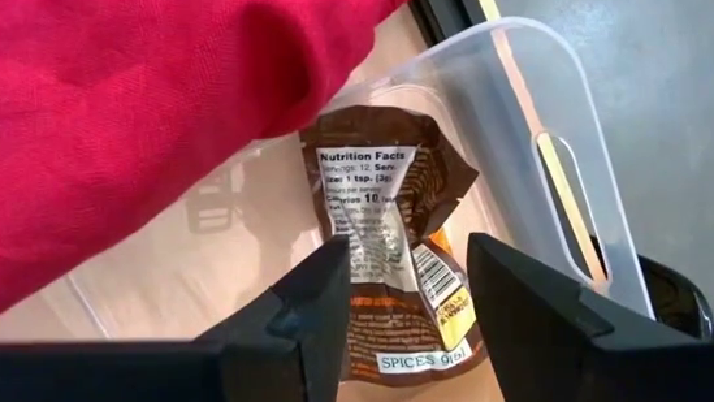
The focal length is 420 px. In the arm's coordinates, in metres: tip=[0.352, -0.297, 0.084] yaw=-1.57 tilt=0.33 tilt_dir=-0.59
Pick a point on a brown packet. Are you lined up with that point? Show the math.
Brown packet: pixel (385, 251)
Where the gripper would land: (360, 217)
Offset right in the image ≈ 0.011 m
Offset up in the image ≈ -0.014 m
Image right, in the arm's axes = (cos(yaw), sin(yaw)) = (cos(-1.57), sin(-1.57)) = (0.001, -1.000)
Image up, in the arm's axes = (-sin(yaw), cos(yaw)) = (1.000, 0.001)
Move = offset right · image right + offset up · image up = 0.011 · (0.001, -1.000) + (-0.014) · (1.000, 0.001) = (-0.014, -0.011) m
New position = tip + move = (0.352, -0.297) + (-0.014, -0.011) = (0.338, -0.308) m
Length of the move = √((-0.014)² + (-0.011)²) = 0.018 m
Lined up (within 0.02 m)? 0.018 < 0.02, so yes
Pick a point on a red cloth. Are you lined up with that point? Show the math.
Red cloth: pixel (145, 69)
Where the gripper would land: (360, 217)
Offset right in the image ≈ -0.056 m
Offset up in the image ≈ 0.044 m
Image right, in the arm's axes = (cos(yaw), sin(yaw)) = (cos(-1.57), sin(-1.57)) = (0.001, -1.000)
Image up, in the arm's axes = (-sin(yaw), cos(yaw)) = (1.000, 0.001)
Move = offset right · image right + offset up · image up = -0.056 · (0.001, -1.000) + 0.044 · (1.000, 0.001) = (0.044, 0.056) m
New position = tip + move = (0.352, -0.297) + (0.044, 0.056) = (0.396, -0.241) m
Length of the move = √(0.044² + 0.056²) = 0.071 m
Lined up (within 0.02 m)? 0.071 ≥ 0.02, so no
